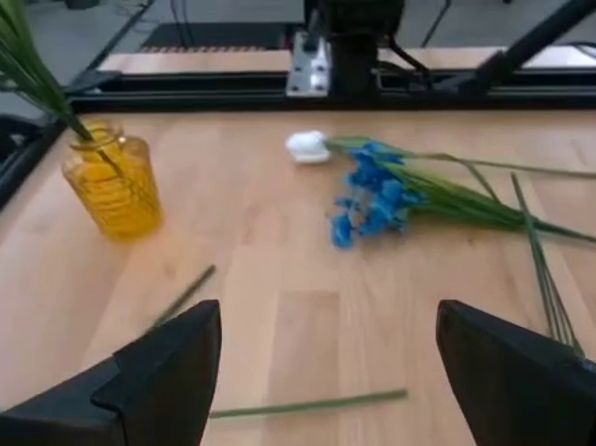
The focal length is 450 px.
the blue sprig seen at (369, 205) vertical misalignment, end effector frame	0.042m down.
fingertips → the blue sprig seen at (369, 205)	0.298m.
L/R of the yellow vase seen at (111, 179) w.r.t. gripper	Left.
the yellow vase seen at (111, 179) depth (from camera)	0.365m.
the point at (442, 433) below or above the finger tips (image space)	Below.
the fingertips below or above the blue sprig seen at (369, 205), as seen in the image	Below.
